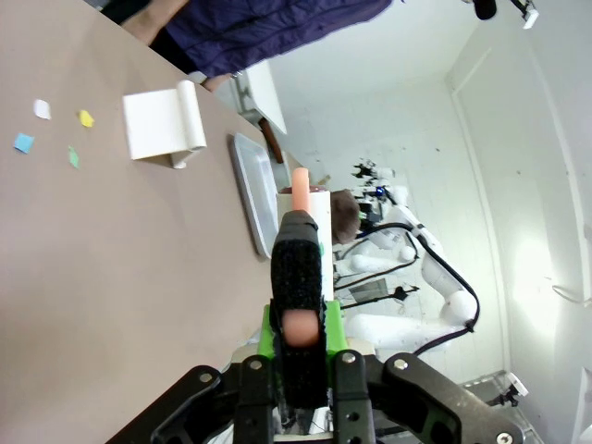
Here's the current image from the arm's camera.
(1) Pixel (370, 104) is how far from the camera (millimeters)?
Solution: Around 3895 millimeters.
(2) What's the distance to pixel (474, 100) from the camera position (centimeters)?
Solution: Estimated at 308.5 centimeters.
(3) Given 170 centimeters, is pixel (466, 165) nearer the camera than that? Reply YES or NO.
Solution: NO
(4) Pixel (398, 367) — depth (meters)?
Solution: Approximately 0.101 meters.
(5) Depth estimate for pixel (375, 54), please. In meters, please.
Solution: Maybe 3.100 meters.
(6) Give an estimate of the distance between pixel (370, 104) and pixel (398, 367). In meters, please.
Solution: About 4.255 meters.
